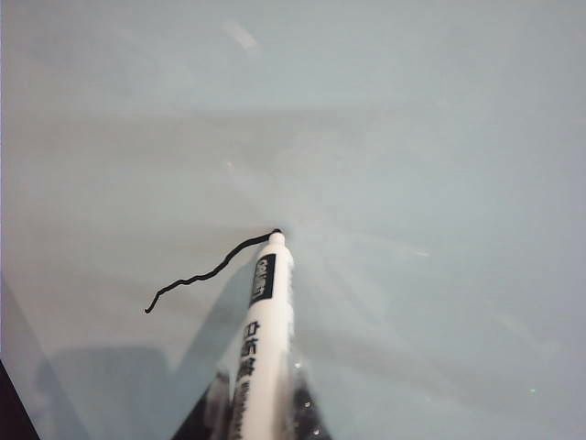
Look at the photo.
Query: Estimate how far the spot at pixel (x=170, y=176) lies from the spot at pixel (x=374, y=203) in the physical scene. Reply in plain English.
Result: Roughly 10.8 cm.
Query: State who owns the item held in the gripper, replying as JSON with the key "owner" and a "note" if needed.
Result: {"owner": null, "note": "can't tell from the photo"}
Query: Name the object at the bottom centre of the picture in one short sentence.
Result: It is a white marker with black printing on it.
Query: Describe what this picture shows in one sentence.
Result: A white marker held by a gripper is touching a pale, smooth surface at the end of a wavy black line.
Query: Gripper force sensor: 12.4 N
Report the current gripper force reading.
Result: 12.4 N
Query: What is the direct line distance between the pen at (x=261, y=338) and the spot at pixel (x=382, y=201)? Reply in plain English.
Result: roughly 9.2 cm
